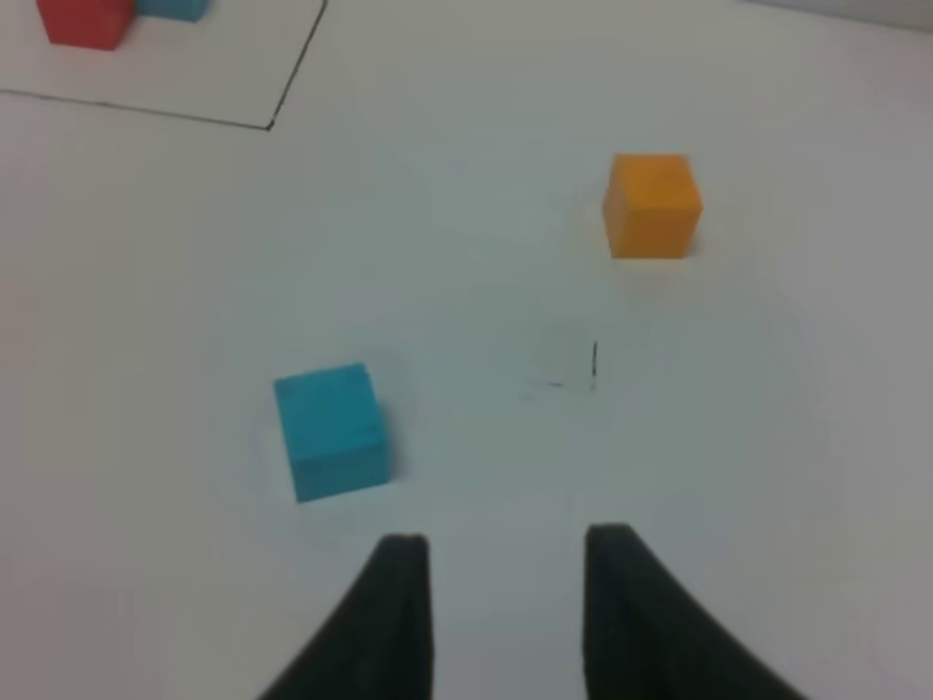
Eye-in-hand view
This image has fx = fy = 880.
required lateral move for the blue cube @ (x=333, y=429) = left
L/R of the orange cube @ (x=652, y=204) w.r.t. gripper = right
